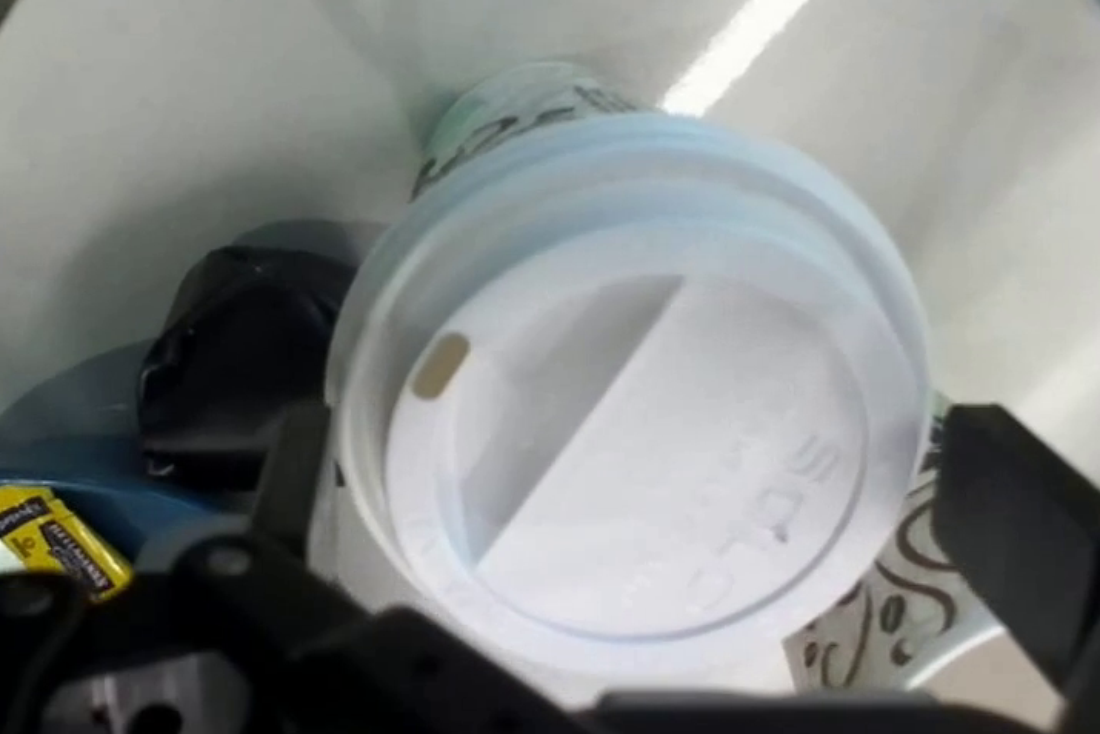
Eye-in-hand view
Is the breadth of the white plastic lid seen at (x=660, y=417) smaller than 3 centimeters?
No
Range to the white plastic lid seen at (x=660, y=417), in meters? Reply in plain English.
Measured from the camera, the white plastic lid seen at (x=660, y=417) is 0.154 meters away.
